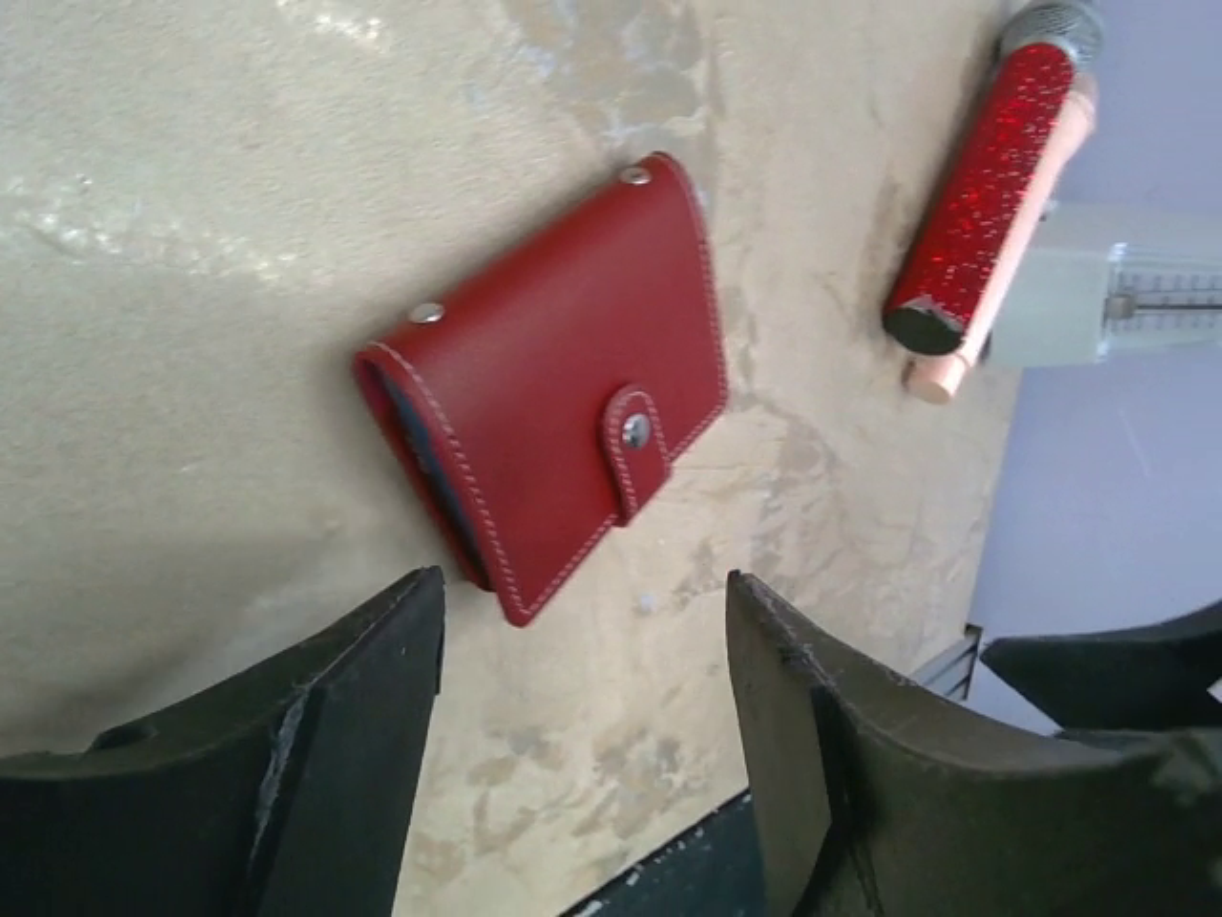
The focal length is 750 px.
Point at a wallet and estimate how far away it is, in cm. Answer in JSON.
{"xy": [537, 400], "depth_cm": 16.7}
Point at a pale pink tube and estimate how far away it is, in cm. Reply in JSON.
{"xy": [936, 377], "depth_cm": 39.5}
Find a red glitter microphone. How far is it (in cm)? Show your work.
Position in the image: (1051, 42)
Endpoints: (957, 157), (1026, 190)
Size in the image = sqrt((1026 - 957)^2 + (190 - 157)^2) = 76 px
Physical size ≈ 3.9 cm
Depth = focal length * physical size / size in the image = 750 * 3.9 / 76 = 38.5 cm
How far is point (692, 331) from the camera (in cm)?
21.2
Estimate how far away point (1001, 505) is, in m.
0.675
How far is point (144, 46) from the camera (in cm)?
11.4
